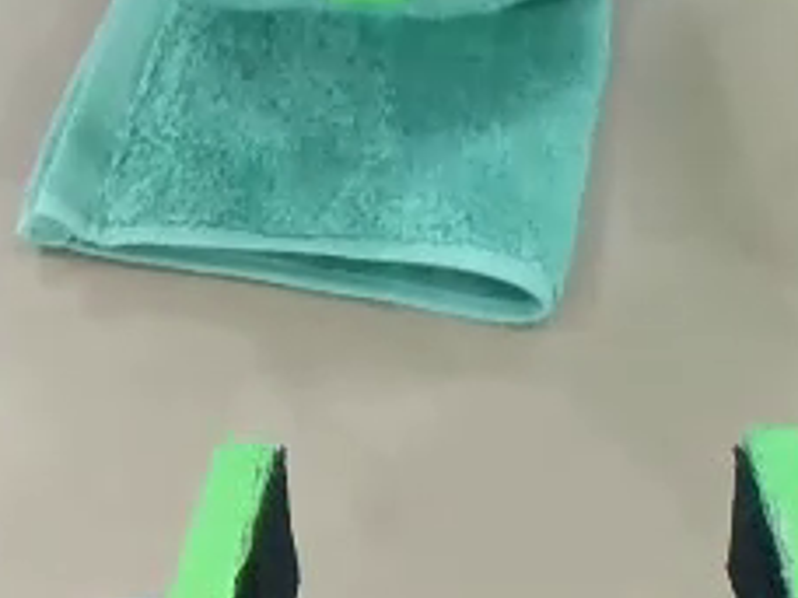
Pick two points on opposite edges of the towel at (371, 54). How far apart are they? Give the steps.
Physical size ≈ 17.7 cm
Opposite edges: (110, 14), (605, 90)
Size in the image = √((605 − 110)² + (90 − 14)²) = 501 px
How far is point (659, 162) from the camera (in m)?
0.41
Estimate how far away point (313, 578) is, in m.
0.32
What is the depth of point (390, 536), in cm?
32.6
